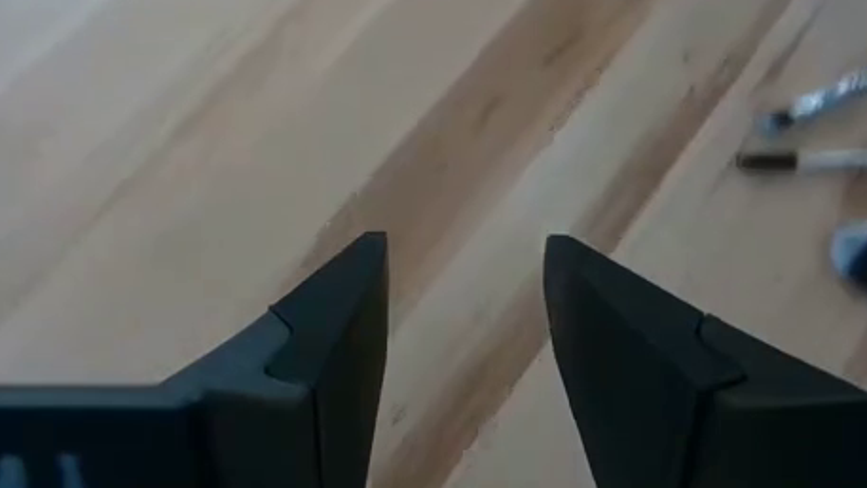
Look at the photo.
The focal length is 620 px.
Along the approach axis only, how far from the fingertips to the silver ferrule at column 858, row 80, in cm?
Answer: 15.3 cm
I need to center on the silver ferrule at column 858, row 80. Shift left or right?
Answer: right
